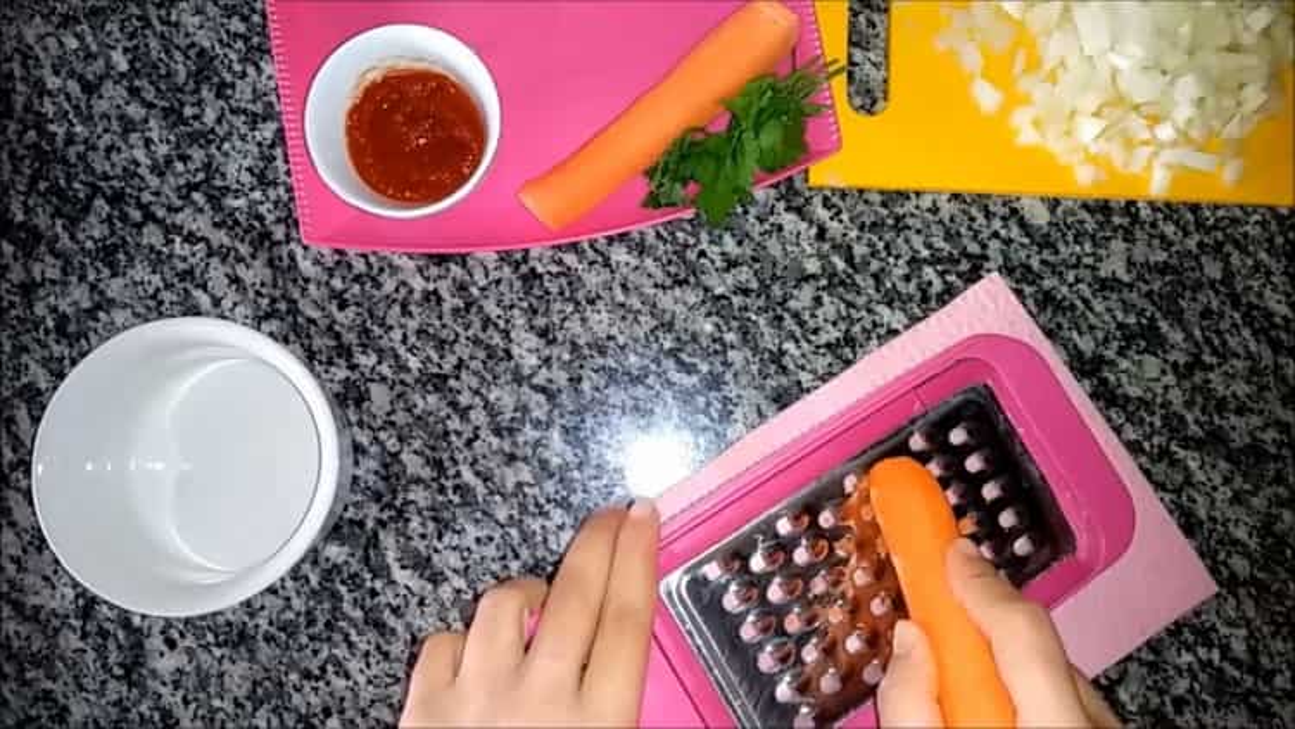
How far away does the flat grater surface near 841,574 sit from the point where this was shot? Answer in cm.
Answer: Close to 66.3 centimetres.
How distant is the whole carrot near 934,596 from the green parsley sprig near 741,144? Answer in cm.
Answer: The distance is about 17.4 centimetres.
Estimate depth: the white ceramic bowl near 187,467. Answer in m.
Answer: It's 0.696 metres away.
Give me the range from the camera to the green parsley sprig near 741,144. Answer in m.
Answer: Estimated at 0.684 metres.
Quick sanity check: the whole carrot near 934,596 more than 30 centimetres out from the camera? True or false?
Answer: True.
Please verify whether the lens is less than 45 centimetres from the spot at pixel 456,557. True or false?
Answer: False.
